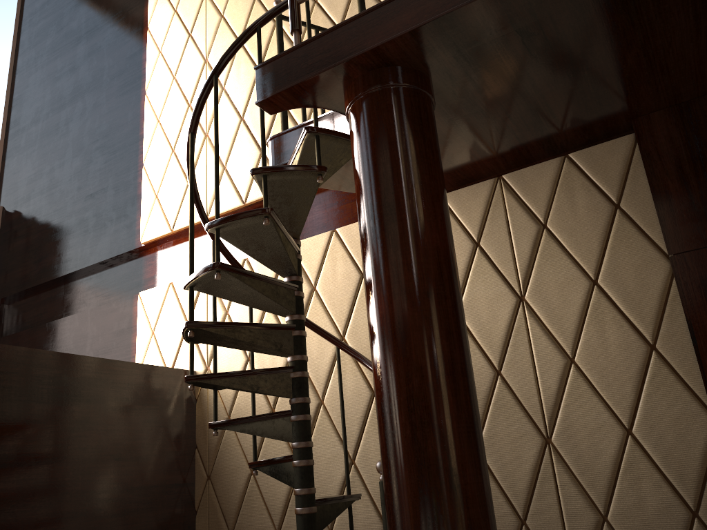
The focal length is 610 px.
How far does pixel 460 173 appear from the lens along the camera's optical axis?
2885mm

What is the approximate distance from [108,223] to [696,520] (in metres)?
3.84

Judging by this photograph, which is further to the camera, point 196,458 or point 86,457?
point 196,458

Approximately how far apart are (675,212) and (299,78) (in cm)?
153

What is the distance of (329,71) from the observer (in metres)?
2.09

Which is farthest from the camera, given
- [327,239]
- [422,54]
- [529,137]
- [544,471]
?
[327,239]

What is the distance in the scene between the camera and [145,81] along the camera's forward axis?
4.53 meters

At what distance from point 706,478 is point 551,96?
148 cm

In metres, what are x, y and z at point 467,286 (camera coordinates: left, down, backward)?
(-0.51, 0.10, -2.76)

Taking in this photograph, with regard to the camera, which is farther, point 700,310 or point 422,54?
point 700,310

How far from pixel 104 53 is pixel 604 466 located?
15.3ft

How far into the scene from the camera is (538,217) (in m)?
2.67

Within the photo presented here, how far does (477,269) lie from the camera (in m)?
2.75

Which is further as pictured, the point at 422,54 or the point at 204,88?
the point at 204,88

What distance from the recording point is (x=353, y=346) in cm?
299

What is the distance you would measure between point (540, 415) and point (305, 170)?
1.34 meters

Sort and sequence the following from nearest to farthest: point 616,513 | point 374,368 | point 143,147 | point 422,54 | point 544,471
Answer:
point 374,368
point 422,54
point 616,513
point 544,471
point 143,147

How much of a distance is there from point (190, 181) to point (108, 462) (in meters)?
1.41

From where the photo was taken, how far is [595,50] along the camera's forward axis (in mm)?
2105

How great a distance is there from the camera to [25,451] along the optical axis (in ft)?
8.39

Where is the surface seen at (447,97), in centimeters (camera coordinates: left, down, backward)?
(-35, -63, -230)

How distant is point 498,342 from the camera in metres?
2.61

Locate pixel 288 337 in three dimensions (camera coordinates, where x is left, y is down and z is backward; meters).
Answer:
(0.26, 0.29, -2.46)
